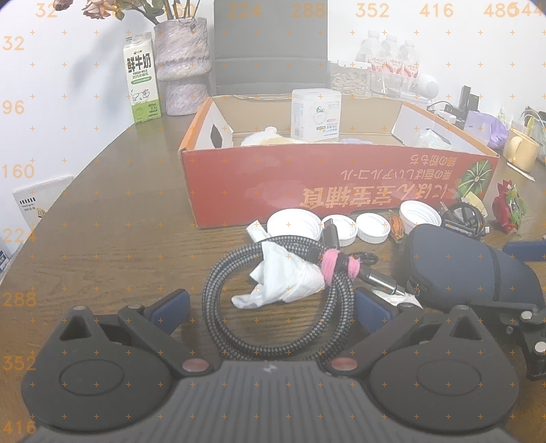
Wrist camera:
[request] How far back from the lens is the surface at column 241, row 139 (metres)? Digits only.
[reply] 0.375
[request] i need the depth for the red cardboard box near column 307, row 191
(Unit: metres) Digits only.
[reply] 0.198
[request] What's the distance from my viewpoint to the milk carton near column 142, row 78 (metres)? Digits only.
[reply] 0.483
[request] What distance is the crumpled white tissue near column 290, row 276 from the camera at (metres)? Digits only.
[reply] 0.142
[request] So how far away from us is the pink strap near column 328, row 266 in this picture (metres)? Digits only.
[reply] 0.148
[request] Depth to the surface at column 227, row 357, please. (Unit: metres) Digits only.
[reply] 0.121
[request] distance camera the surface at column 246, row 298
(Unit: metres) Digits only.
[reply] 0.142
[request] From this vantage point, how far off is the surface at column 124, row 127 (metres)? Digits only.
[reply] 0.639
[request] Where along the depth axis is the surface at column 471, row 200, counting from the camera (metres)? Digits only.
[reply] 0.212
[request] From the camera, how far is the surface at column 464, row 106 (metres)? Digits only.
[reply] 0.639
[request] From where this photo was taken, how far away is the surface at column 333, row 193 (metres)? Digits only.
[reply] 0.202
